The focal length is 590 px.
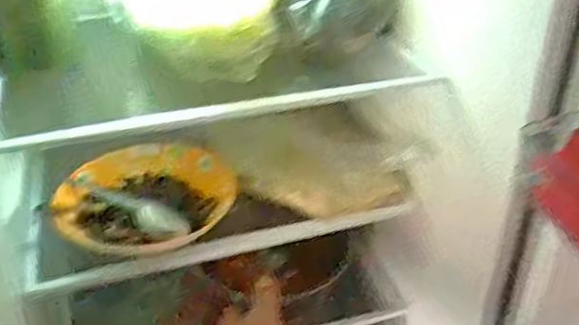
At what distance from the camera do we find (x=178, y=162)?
677 mm

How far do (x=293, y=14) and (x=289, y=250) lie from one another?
1.040ft

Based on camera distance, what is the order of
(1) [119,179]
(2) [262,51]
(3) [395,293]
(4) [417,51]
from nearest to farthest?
(2) [262,51] → (4) [417,51] → (1) [119,179] → (3) [395,293]

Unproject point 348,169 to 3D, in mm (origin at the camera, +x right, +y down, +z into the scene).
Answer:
(66, 8, 654)

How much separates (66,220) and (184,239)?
0.387 ft

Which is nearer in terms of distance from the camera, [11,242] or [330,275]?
[11,242]

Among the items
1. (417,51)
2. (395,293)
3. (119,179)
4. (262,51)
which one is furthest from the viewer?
(395,293)

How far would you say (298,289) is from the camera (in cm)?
77.1

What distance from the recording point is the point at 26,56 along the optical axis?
0.566m

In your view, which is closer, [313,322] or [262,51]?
[262,51]

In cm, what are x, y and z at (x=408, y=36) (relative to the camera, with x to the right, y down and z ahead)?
(12.5, -13.3, 61.8)

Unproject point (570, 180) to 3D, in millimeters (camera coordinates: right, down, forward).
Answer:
(151, 10, 313)

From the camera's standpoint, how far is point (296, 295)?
77.3 cm

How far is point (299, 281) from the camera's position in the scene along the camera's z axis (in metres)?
0.769

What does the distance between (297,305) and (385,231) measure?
0.518 ft

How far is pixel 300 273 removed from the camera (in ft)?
2.520

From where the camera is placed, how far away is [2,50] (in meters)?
0.558

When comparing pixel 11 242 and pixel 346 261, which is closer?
pixel 11 242

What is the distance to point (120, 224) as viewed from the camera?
0.586 m

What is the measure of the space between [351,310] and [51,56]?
476mm

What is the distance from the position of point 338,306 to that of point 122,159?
0.334 metres

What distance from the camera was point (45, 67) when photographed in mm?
578

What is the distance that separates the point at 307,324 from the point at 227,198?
247 mm
